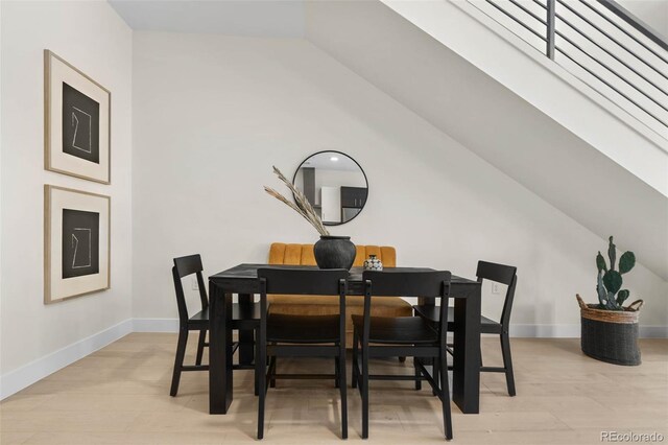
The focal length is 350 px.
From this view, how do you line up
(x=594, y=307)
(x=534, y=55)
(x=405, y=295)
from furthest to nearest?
(x=594, y=307), (x=534, y=55), (x=405, y=295)

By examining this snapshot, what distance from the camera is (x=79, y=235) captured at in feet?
8.84

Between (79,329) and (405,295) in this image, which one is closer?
(405,295)

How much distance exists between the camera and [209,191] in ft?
11.5

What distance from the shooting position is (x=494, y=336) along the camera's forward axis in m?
3.49

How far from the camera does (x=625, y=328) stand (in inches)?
109

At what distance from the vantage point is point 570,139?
255 cm

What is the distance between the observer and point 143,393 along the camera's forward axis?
217 centimetres

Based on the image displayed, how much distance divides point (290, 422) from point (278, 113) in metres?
2.75

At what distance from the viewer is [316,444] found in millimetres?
1674

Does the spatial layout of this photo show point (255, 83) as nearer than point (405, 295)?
No

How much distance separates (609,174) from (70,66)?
409 cm

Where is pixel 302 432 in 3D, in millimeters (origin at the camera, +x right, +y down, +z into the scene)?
(-161, 1063, 1772)

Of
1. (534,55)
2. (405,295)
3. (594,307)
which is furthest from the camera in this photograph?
(594,307)

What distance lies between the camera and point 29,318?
2248 mm

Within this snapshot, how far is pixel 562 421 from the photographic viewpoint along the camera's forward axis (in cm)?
190

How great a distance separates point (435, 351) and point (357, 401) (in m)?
0.62

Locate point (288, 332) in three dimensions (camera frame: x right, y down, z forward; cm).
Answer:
(-25, 59, 189)

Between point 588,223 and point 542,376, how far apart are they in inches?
67.9

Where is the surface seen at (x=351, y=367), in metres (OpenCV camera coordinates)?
(0.13, 1.10, 2.66)

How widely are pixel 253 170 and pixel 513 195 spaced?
2.63m

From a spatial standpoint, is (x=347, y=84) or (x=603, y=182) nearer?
(x=603, y=182)

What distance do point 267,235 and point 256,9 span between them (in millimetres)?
2045
